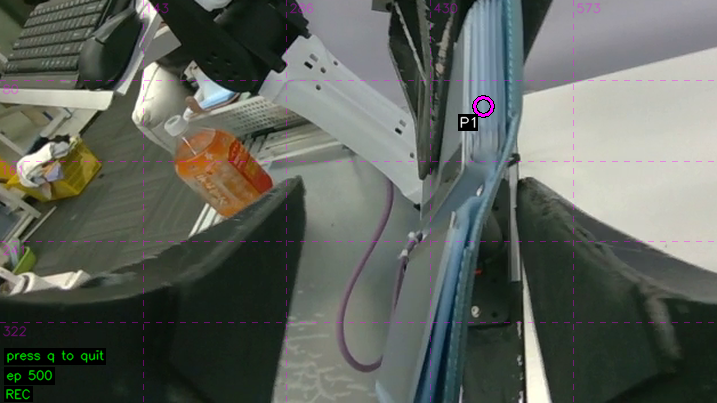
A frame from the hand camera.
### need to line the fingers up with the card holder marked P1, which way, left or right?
right

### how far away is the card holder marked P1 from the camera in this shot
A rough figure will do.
14 cm

